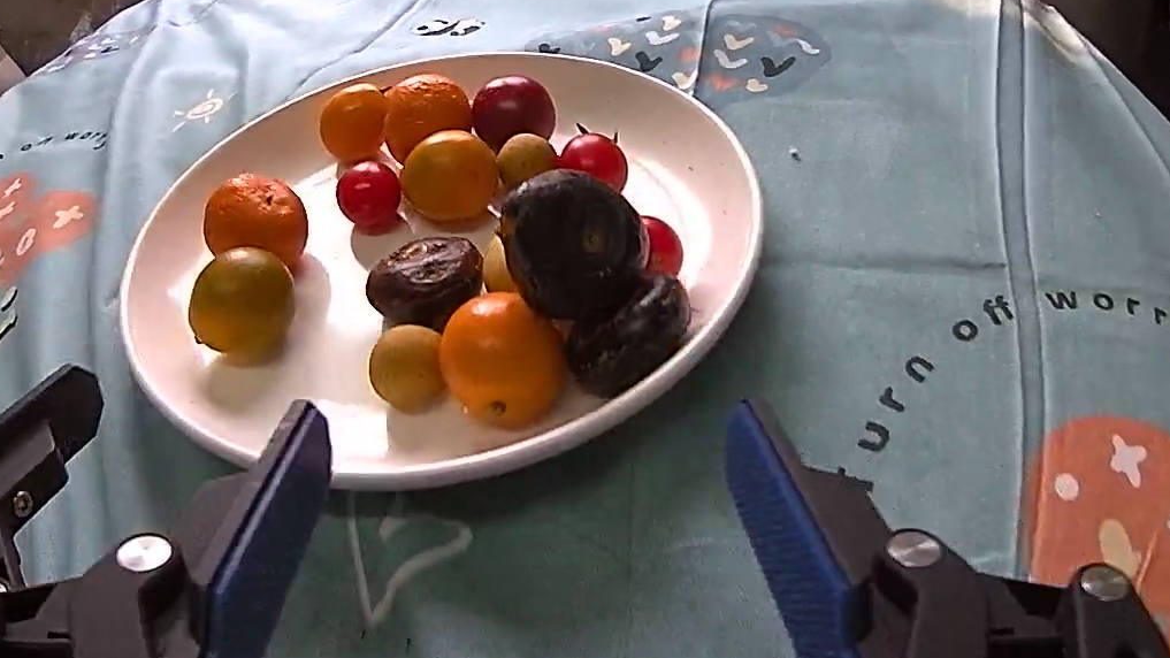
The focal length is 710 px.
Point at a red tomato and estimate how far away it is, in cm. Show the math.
Pixel: (367, 188)
Edges: (368, 161), (368, 231)
Size in pixels = 231 - 161 = 70 px
True size ~ 3.0 cm
Depth = focal length * true size / size in pixels = 710 * 3.0 / 70 = 30.4 cm
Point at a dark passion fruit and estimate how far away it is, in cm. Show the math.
Pixel: (578, 250)
Edges: (540, 175), (608, 311)
Size in pixels = sqrt((608 - 540)**2 + (311 - 175)**2) = 152 px
True size ~ 4.4 cm
Depth = focal length * true size / size in pixels = 710 * 4.4 / 152 = 20.6 cm
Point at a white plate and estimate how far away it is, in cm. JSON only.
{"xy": [693, 171], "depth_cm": 29.5}
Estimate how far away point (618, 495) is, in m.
0.20
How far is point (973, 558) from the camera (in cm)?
14.8
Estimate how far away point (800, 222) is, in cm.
26.6
